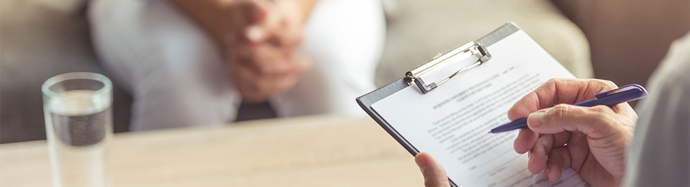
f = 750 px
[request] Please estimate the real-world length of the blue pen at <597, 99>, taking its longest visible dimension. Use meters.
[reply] About 0.144 m, I think.
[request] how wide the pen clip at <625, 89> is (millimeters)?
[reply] Just about 5 mm.
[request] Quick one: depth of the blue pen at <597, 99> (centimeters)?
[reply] Somewhere near 68.4 cm.
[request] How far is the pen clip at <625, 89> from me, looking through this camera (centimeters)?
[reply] 67.1 cm.
